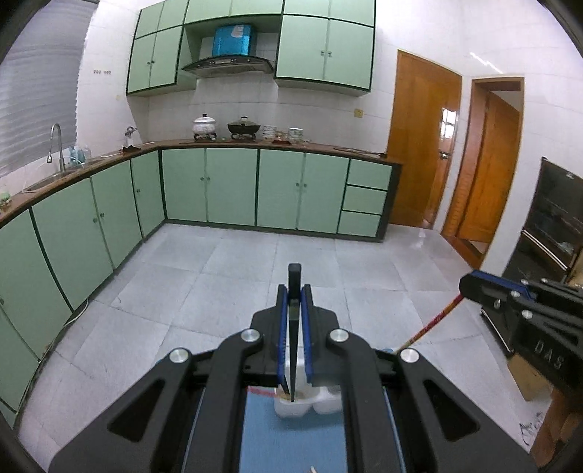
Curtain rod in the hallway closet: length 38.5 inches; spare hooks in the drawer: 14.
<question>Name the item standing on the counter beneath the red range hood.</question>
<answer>The range hood is not red but dark with a blue part above it, and a dark pot stands on the counter beneath it.</answer>
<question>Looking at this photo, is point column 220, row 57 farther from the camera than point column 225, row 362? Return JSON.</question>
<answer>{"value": true}</answer>
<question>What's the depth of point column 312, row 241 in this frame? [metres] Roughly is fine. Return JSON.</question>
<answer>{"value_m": 2.0}</answer>
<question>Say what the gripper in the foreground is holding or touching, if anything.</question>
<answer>The gripper appears to be holding a thin, dark, upright stick-like object between its fingers.</answer>
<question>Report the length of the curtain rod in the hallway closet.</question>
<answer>The curtain rod in the hallway closet is 38.5 inches long.</answer>
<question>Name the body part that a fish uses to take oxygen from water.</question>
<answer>A fish uses its gills to take oxygen from water.</answer>
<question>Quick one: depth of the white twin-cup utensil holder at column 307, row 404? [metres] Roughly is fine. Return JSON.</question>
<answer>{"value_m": 0.3}</answer>
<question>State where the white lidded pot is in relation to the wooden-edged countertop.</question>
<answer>The white lidded pot is on the countertop.</answer>
